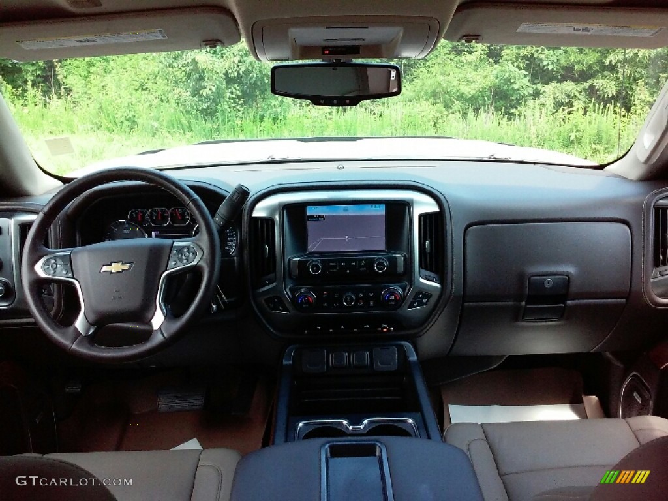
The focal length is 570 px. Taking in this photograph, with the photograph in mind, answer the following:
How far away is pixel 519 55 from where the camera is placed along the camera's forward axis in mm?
2473

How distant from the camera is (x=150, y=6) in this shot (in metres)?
1.93

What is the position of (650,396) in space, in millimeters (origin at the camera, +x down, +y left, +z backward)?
(695, -1503, -2717)

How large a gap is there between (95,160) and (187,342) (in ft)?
3.25

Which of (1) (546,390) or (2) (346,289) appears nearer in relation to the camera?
(2) (346,289)

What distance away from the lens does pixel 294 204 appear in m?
2.44

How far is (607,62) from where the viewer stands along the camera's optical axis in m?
2.53

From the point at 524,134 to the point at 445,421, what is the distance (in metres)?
1.54

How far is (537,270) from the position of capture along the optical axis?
257 centimetres

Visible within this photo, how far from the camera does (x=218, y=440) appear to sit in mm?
3000

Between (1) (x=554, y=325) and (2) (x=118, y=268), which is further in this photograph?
(1) (x=554, y=325)

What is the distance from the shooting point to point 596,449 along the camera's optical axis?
198cm

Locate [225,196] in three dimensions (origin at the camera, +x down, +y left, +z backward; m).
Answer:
(-0.23, 0.46, -2.42)

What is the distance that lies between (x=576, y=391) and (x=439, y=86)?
1.90m

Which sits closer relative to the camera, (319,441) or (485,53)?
(319,441)

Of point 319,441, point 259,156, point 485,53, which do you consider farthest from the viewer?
point 259,156

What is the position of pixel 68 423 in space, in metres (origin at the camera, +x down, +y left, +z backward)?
(0.93, 1.42, -3.07)

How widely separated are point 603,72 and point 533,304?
1095mm

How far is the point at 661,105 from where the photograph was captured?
8.38ft

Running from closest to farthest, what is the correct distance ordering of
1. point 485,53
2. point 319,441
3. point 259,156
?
point 319,441
point 485,53
point 259,156

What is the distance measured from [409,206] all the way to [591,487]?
51.2 inches

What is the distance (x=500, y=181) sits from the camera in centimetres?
263

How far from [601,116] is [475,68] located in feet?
2.22
